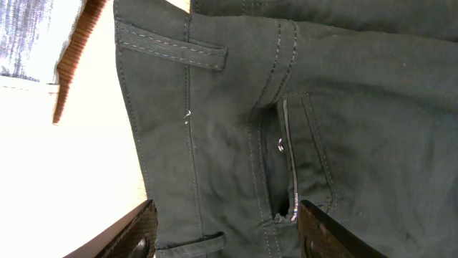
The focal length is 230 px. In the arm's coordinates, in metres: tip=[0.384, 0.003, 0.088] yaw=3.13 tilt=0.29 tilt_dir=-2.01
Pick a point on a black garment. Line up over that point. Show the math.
Black garment: pixel (240, 82)
Going straight down, the gripper lands at: (215, 155)
Gap right in the picture ≈ 0.010 m
Gap up in the picture ≈ 0.052 m
Picture right, in the arm's axes = (cos(yaw), sin(yaw)) = (cos(3.13), sin(3.13)) = (-1.000, 0.012)
Picture up, in the arm's axes = (-sin(yaw), cos(yaw)) = (-0.012, -1.000)
Move = gap right × picture right + gap up × picture up = 0.010 × (-1.000, 0.012) + 0.052 × (-0.012, -1.000) = (-0.011, -0.052) m
Goal = tip + move = (0.384, 0.003) + (-0.011, -0.052) = (0.373, -0.049) m
Length of the move = √((-0.011)² + (-0.052)²) = 0.053 m
Lined up before moving (within 0.02 m)? 0.053 ≥ 0.02, so no
